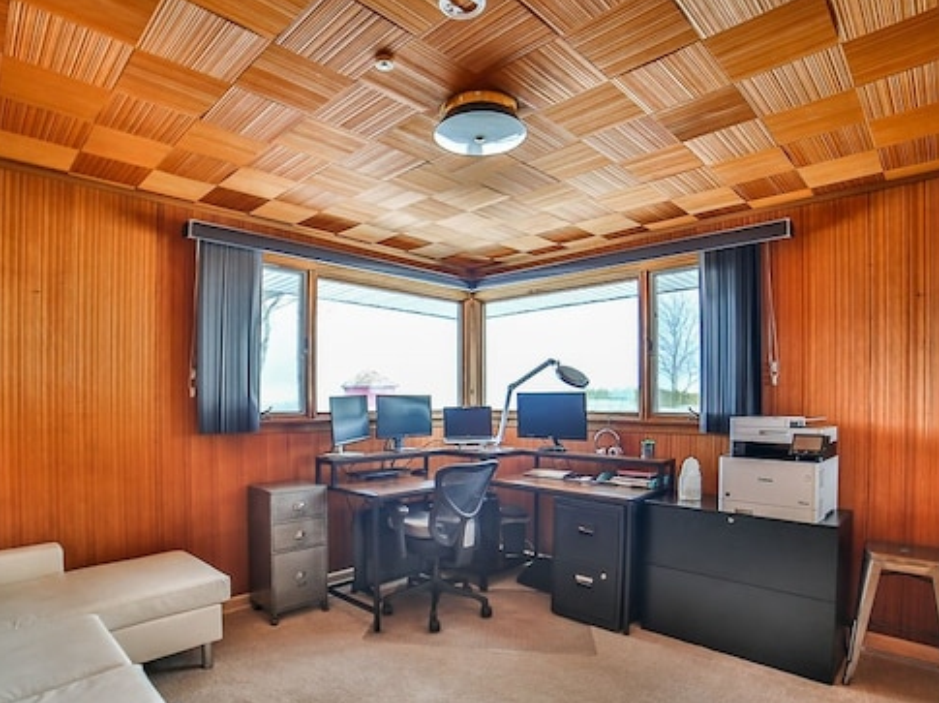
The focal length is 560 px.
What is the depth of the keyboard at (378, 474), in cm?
406.6
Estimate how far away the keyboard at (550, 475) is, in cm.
415.2
